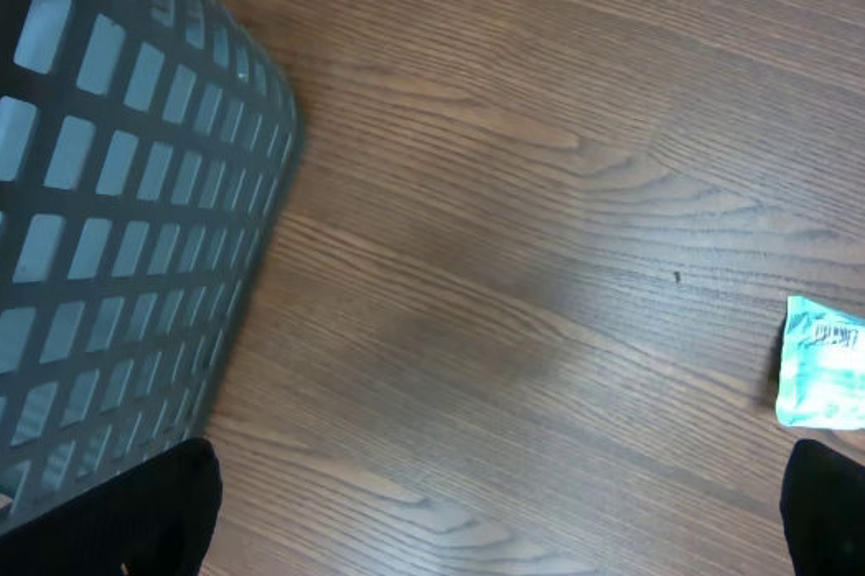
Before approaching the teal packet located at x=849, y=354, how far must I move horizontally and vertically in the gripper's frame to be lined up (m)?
Right 0.227 m, down 0.118 m
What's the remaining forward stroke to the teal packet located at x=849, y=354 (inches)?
8.4 in
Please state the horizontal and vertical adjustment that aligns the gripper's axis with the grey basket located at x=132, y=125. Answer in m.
Left 0.148 m, up 0.034 m
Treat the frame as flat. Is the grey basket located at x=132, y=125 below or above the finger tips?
Above
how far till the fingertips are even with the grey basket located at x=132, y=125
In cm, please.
15.3 cm
